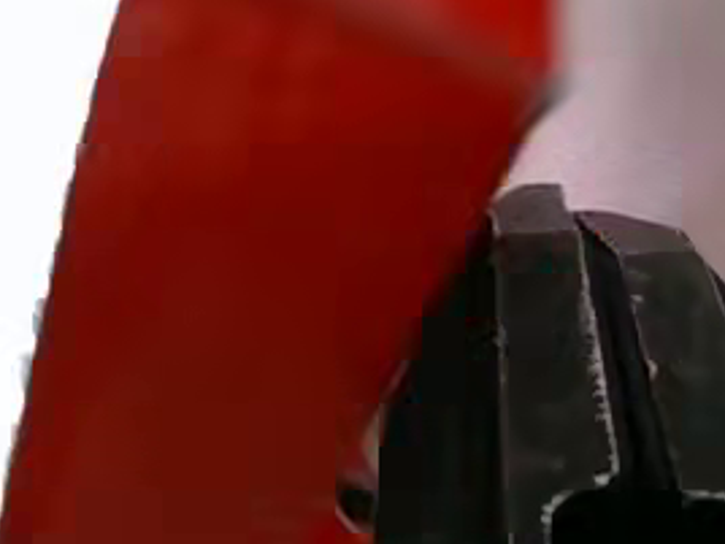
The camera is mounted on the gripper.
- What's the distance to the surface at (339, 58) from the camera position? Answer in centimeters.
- 8.6 cm.
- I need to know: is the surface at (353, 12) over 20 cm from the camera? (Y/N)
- N.
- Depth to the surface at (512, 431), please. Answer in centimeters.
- 6.9 cm.
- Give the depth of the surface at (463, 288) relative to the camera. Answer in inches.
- 3.4 in.
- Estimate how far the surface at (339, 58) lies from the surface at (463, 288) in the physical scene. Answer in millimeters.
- 21 mm.
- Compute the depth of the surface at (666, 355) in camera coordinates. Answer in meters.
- 0.071 m.
